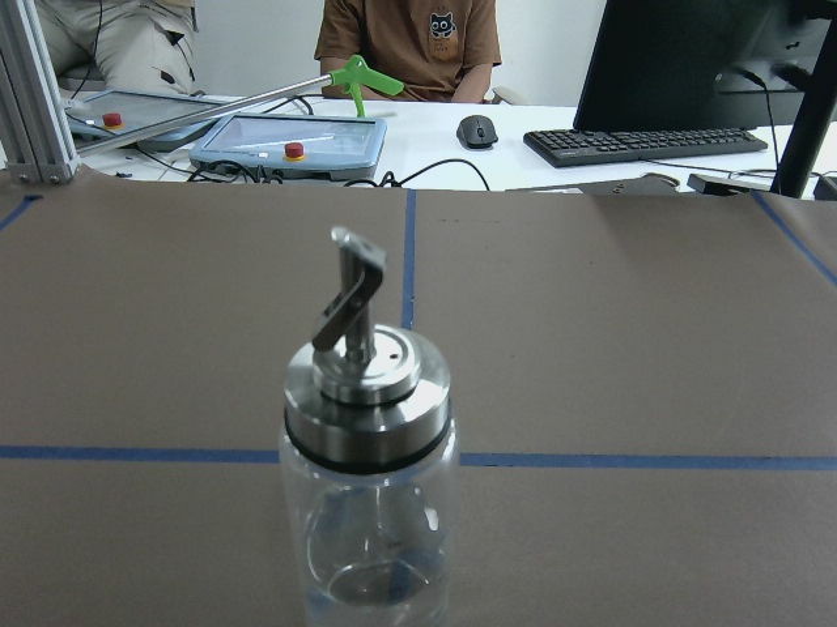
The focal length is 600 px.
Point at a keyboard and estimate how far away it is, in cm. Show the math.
Position in the image: (642, 144)
Endpoints: (531, 148), (765, 146)
Span in pixels = sqrt((765 - 531)**2 + (148 - 146)**2) = 234 px
True span ~ 45.6 cm
Distance = focal length * true span / span in pixels = 600 * 45.6 / 234 = 116.9 cm
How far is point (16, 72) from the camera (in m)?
0.59
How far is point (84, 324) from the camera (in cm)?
46.9
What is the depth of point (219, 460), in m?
0.36
